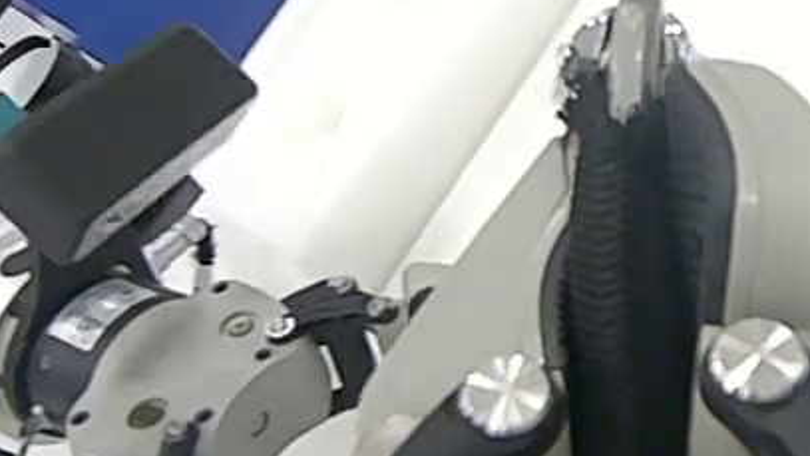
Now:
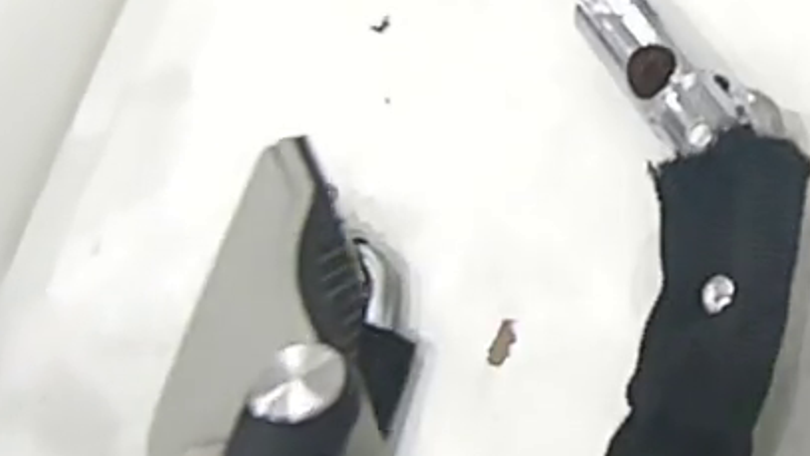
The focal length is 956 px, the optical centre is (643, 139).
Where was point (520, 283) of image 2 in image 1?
out of view
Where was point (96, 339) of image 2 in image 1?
hidden
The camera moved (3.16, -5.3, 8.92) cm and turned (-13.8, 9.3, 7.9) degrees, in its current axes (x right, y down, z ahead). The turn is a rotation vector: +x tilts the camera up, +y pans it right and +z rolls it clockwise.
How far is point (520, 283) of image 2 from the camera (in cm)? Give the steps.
In image 1: out of view, so can't triangulate
Depth ≈ 21.3 cm
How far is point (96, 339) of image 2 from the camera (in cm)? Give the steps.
In image 1: hidden, so can't triangulate
Depth ≈ 29.5 cm
